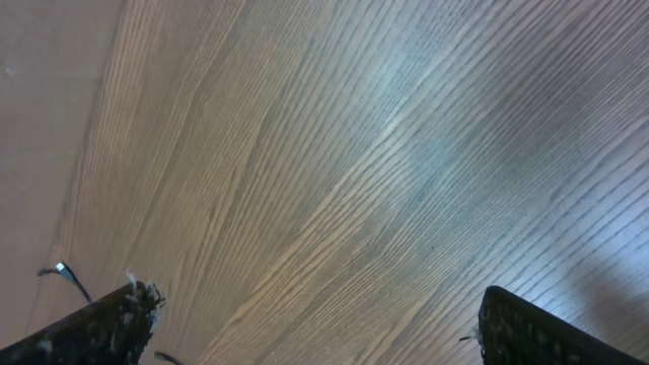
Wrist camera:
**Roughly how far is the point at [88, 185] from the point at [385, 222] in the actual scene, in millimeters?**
around 515 mm

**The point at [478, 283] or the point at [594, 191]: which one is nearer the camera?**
the point at [594, 191]

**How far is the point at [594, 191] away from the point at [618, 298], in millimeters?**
around 110 mm

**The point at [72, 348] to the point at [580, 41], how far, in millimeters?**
around 371 mm

